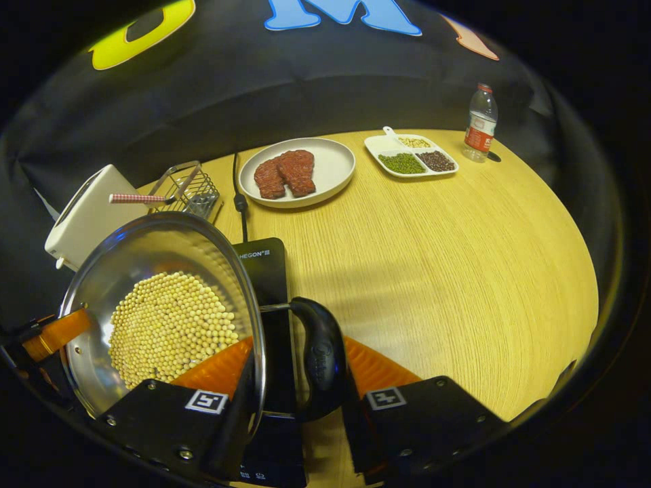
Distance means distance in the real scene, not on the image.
straight-line distance the point at (386, 139) to the point at (196, 149)	0.439 m
estimated depth of the point at (420, 347)	0.188 m
nearer the camera, the point at (309, 181) or the point at (364, 293)	The point at (364, 293)
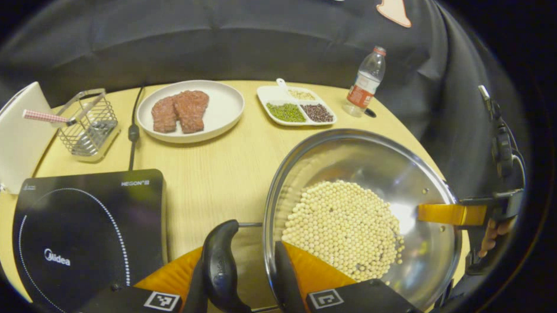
straight-line distance the point at (246, 299) to the point at (180, 70)	0.543 m
estimated depth of the point at (180, 70)	0.396 m
nearer the camera, the point at (176, 277) or the point at (246, 299)	The point at (176, 277)
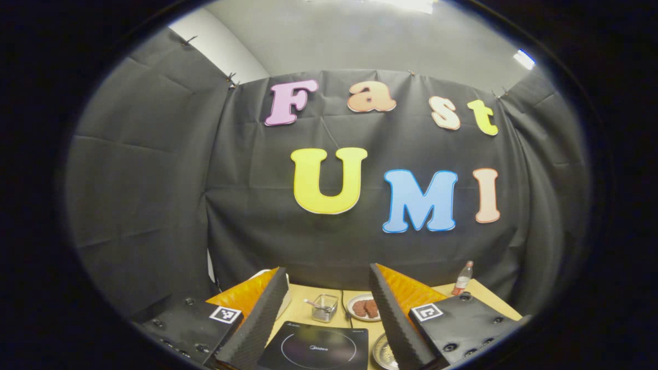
straight-line distance the point at (371, 61) to the point at (222, 139)	2.666 m
estimated depth of the point at (222, 139)	0.889 m
nearer the camera, the point at (371, 61) or the point at (450, 202)	The point at (450, 202)
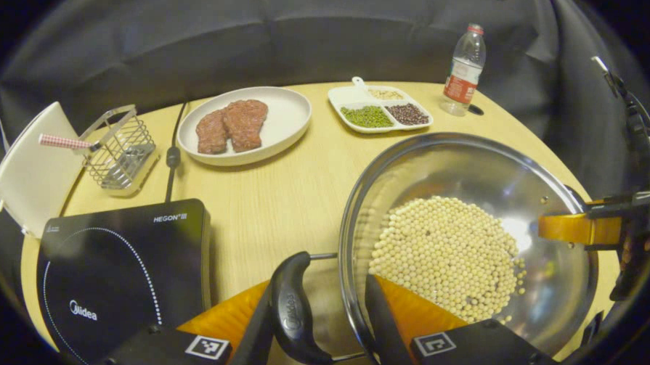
straight-line distance the point at (151, 145) to the point at (413, 285)	0.404 m
estimated depth of the point at (413, 285)	0.172 m
nearer the camera, the point at (151, 145) or the point at (271, 93)	The point at (151, 145)
